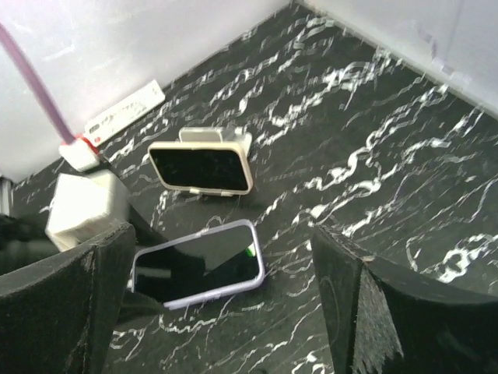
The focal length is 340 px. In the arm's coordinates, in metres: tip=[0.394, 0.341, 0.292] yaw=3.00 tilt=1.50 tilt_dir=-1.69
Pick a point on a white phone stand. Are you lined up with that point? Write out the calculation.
White phone stand: pixel (235, 132)
Where the gripper would land if it went straight down: (312, 345)
Error right in the image ≈ -0.077 m
Error up in the image ≈ 0.323 m
Image right, in the arm's axes = (cos(yaw), sin(yaw)) = (cos(3.00), sin(3.00)) = (-0.990, 0.141)
Image up, in the arm's axes = (-sin(yaw), cos(yaw)) = (-0.141, -0.990)
Move = error right · image right + error up · image up = -0.077 · (-0.990, 0.141) + 0.323 · (-0.141, -0.990) = (0.031, -0.331) m
New position = tip + move = (0.394, 0.341) + (0.031, -0.331) = (0.425, 0.010) m
Distance to move = √(0.031² + (-0.331)²) = 0.332 m
Lined up (within 0.02 m)? 0.332 ≥ 0.02, so no
